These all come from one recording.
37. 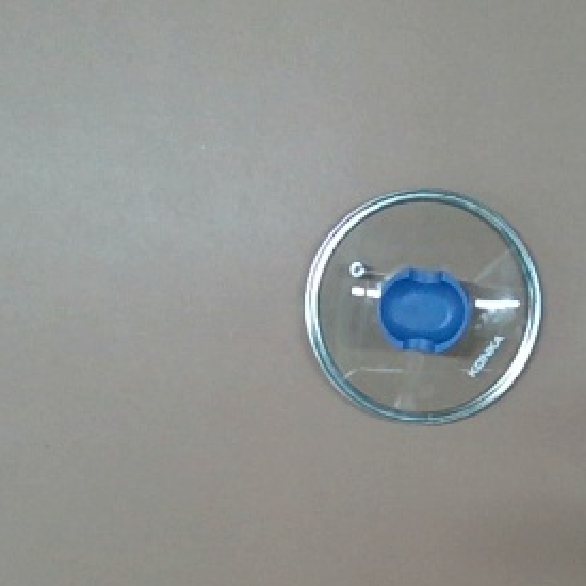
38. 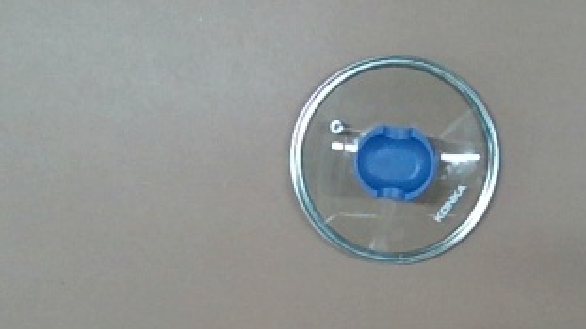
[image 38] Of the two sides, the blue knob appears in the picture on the right.
